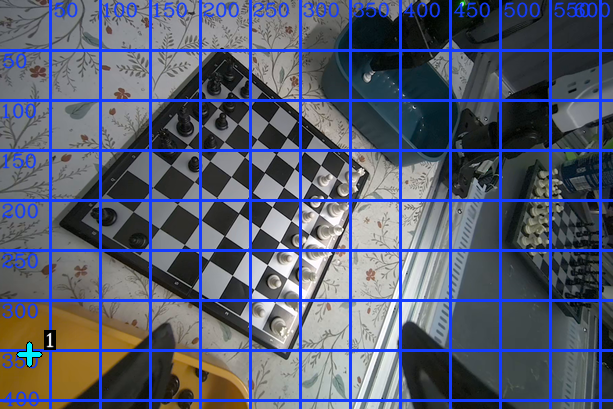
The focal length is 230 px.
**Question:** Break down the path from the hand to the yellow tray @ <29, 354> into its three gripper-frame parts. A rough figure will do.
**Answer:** Left: 9 in, then down: 5 in, then forward: 3 in.

